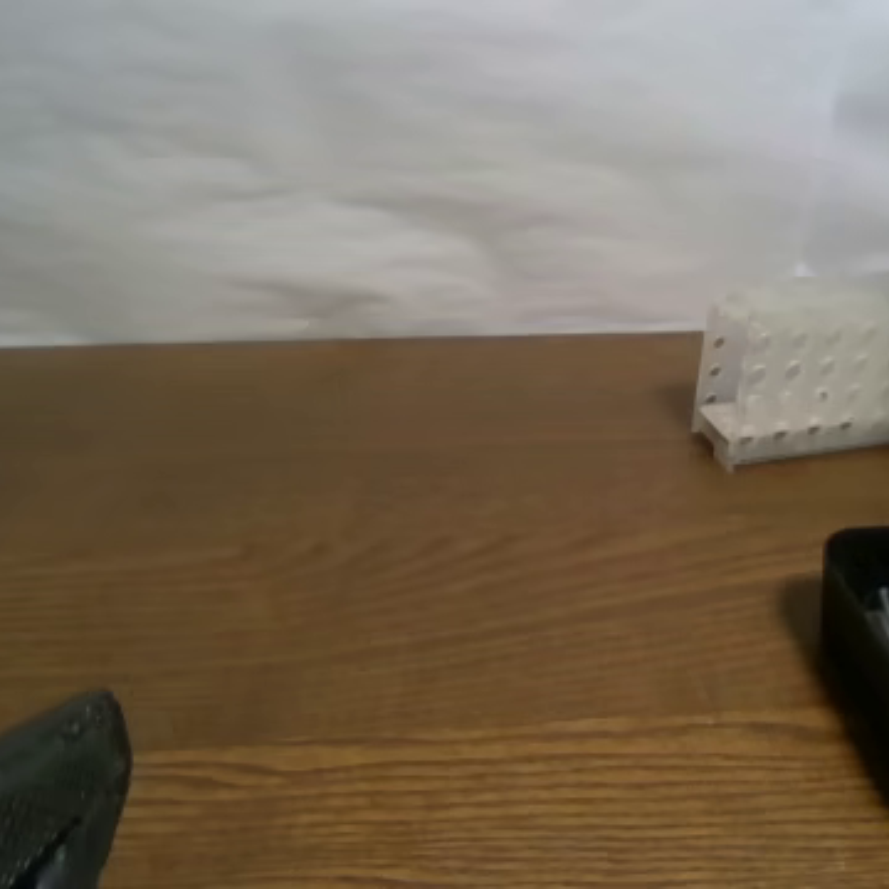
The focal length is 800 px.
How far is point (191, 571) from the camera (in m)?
0.388
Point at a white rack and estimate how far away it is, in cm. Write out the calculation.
Location: (850, 361)
Edge pixels: (844, 280), (866, 446)
Size in pixels = √((866 - 844)² + (446 - 280)²) = 167 px
Real size ≈ 10.1 cm
Distance from the camera = focal length · real size / size in pixels = 800 · 10.1 / 167 = 48.4 cm
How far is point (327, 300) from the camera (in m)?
0.612
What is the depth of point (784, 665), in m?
0.340
